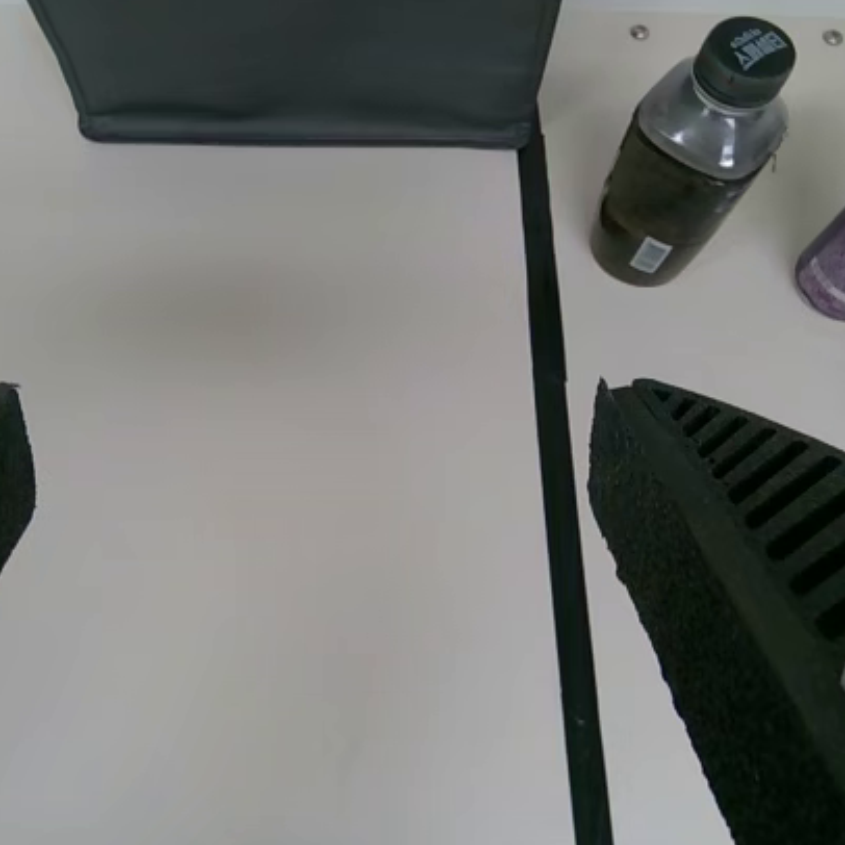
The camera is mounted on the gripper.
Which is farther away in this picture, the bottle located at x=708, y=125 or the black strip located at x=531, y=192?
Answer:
black strip
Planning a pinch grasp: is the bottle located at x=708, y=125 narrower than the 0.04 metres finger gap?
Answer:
No
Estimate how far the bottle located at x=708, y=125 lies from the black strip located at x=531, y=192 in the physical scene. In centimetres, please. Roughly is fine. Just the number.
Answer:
16
